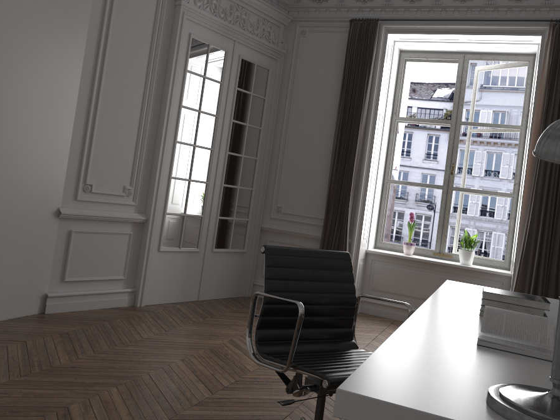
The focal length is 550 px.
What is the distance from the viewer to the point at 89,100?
4363 millimetres

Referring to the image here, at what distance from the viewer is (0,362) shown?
124 inches

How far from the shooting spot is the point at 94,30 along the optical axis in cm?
431

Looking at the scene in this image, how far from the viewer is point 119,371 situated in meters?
3.28

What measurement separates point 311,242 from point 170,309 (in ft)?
5.73

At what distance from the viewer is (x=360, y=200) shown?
5.80 metres

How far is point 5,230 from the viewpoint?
385 cm

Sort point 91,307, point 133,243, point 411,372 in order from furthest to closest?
point 133,243
point 91,307
point 411,372

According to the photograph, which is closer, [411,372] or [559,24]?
[411,372]

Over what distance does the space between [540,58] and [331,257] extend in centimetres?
390

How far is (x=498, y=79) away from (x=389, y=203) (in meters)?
2.59

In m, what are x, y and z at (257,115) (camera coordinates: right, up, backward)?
(-0.24, 1.02, -5.92)

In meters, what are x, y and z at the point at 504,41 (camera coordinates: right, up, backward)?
(2.32, 1.74, -5.64)

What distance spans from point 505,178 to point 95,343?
694cm

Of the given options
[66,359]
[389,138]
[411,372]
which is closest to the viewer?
[411,372]

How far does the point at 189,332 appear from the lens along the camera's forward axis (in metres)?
4.34

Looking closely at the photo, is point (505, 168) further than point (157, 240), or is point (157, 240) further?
point (505, 168)

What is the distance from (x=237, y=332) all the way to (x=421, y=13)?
370 centimetres

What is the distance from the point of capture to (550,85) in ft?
16.8

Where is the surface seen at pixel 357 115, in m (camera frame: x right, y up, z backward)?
(0.81, 1.00, -5.80)

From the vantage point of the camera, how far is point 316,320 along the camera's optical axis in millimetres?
2445

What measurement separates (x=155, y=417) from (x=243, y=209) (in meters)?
3.36
